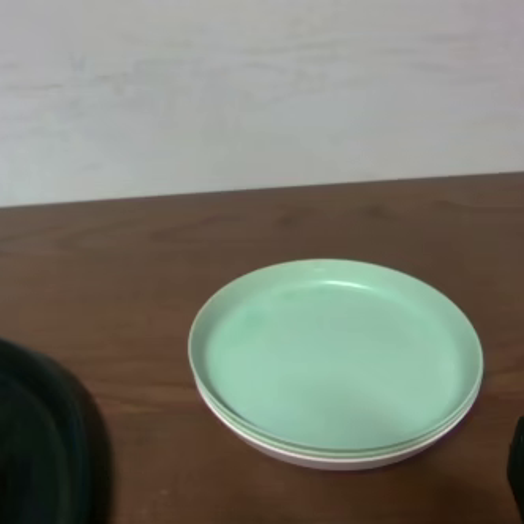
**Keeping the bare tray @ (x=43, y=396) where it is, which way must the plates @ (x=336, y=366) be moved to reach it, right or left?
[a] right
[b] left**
b

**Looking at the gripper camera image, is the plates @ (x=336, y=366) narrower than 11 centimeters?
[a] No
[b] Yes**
a

